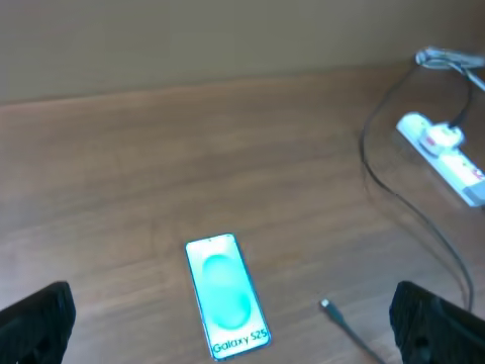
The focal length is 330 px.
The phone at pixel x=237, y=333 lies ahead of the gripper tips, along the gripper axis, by 0.192 m.
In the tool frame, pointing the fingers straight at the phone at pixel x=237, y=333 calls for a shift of 0.003 m right and 0.251 m down.
